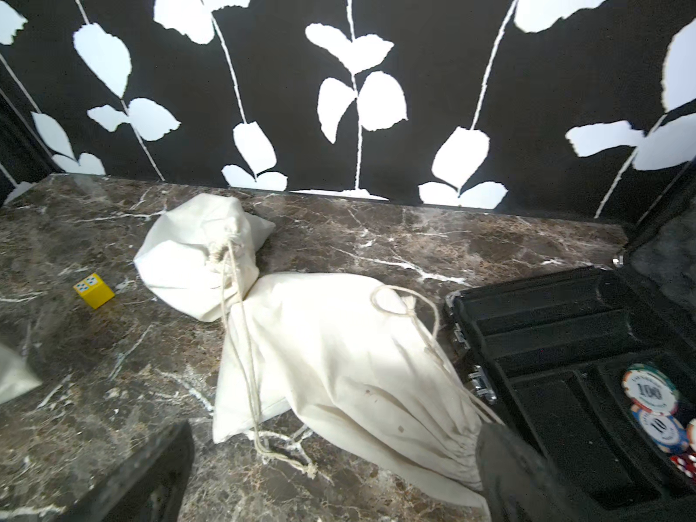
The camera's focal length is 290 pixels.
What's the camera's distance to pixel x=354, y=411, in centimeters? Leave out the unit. 21.7
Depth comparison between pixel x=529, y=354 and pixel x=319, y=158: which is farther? pixel x=319, y=158
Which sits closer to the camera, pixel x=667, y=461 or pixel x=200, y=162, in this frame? pixel x=667, y=461
